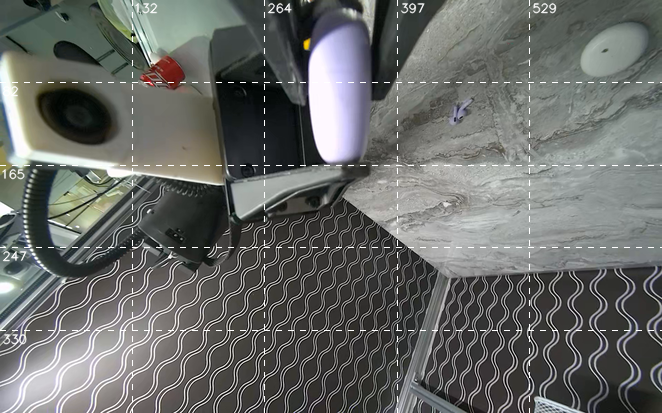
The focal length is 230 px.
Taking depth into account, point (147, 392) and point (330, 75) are 791 millimeters apart.
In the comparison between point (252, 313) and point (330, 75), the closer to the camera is point (330, 75).
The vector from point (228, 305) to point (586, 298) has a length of 905 millimeters.
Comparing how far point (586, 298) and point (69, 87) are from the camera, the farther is point (586, 298).
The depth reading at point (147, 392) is 555 millimeters.
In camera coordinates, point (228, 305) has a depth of 660 millimeters.
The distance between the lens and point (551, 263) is 578 millimeters.
